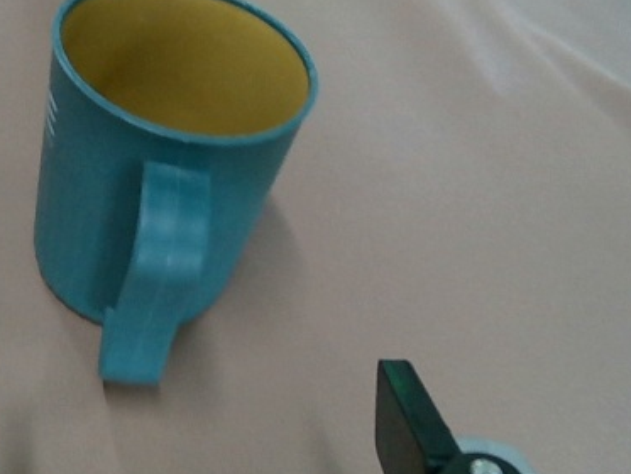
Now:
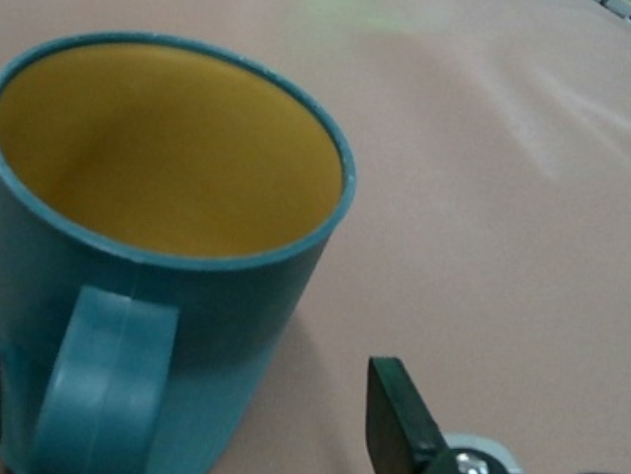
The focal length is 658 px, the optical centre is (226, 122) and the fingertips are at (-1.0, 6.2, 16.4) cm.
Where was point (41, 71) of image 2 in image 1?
[88, 7]
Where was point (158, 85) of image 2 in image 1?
[175, 17]
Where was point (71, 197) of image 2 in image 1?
[116, 98]
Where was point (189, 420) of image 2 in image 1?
[209, 253]
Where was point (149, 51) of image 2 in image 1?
out of view
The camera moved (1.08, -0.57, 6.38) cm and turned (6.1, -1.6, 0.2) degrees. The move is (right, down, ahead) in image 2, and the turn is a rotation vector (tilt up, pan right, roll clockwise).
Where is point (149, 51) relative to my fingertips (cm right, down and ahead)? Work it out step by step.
In image 1: out of view, so can't triangulate
Depth by eye ≈ 16.9 cm
Right of the camera = (x - centre x) × depth / focal length = (149 - 226) × 16.9 / 658 = -2.0 cm
Down from the camera = (y - centre y) × depth / focal length = (51 - 122) × 16.9 / 658 = -1.8 cm
From the fingertips = (right, down, depth) - fingertips = (-2.0, -1.8, 16.9) - (-1.0, 6.2, 16.4) = (-1.0, -8.0, 0.5) cm
Between the fingers? no
